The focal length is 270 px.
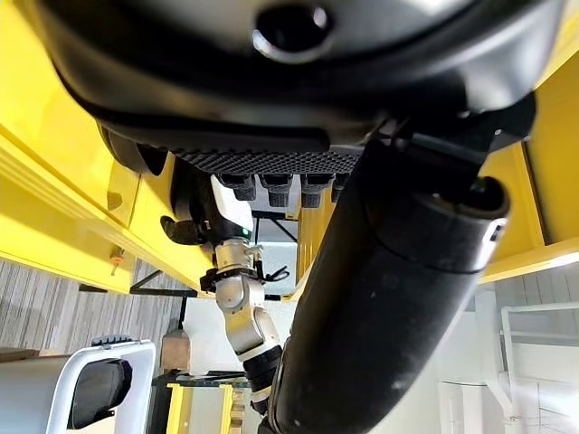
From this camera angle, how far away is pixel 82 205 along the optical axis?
343 mm

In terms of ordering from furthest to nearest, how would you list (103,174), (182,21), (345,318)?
(103,174)
(345,318)
(182,21)

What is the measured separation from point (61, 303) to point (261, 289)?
1186mm

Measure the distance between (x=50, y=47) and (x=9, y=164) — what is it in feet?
1.017

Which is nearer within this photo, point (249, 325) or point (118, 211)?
point (249, 325)

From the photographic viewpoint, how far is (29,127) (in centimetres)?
25.3

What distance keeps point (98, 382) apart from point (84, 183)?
0.588 m

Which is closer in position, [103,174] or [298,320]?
[298,320]

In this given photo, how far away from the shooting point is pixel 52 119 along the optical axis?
0.910ft

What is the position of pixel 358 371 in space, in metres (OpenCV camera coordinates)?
(0.014, 0.036, 0.069)

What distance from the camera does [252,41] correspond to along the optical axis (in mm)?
43

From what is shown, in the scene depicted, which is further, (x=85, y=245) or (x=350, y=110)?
(x=85, y=245)

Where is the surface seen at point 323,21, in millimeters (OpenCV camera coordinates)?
(3, -31, 40)

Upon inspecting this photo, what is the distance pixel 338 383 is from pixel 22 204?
92.5cm

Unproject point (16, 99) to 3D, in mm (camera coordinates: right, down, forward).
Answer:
(-259, -117, 237)

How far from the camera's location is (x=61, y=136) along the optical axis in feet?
0.966

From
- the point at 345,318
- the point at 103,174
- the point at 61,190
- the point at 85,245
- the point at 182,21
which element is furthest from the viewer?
the point at 85,245

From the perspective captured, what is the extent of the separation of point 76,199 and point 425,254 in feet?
1.346

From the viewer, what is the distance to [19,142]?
246 millimetres

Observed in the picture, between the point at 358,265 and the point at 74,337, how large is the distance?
5.106 ft

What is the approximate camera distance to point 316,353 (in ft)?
0.235

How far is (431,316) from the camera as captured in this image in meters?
0.062

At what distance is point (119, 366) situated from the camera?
0.756 meters
